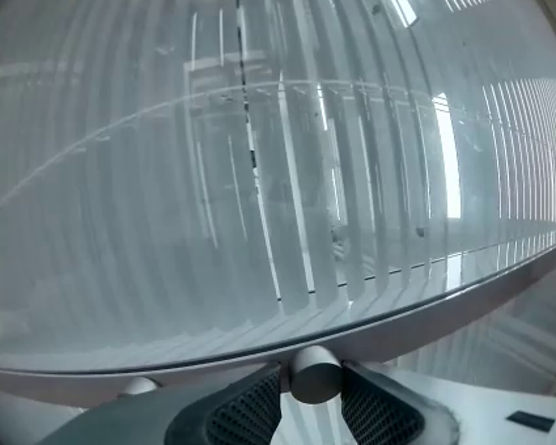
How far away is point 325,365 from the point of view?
3.09 inches

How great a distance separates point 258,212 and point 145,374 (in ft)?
0.425

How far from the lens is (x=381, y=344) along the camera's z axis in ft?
0.300

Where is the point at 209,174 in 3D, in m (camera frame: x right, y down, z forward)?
(-0.041, -0.030, 0.121)

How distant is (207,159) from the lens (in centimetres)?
12.2

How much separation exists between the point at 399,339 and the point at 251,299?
0.097 meters

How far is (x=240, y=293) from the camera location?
4.64 inches

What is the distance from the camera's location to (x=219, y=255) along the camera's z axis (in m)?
0.119

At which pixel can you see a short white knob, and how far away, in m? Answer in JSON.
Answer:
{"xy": [317, 374], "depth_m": 0.078}

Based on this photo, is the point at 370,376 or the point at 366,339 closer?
the point at 370,376

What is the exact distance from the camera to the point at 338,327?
96 mm

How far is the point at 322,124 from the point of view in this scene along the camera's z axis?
0.122 metres

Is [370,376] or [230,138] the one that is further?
[230,138]

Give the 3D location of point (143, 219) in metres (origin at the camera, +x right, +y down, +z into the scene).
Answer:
(-0.087, -0.005, 0.120)

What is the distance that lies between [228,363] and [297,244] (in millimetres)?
83

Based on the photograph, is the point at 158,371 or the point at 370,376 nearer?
the point at 370,376

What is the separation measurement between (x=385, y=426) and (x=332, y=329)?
0.058 m

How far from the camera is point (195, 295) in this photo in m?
0.118
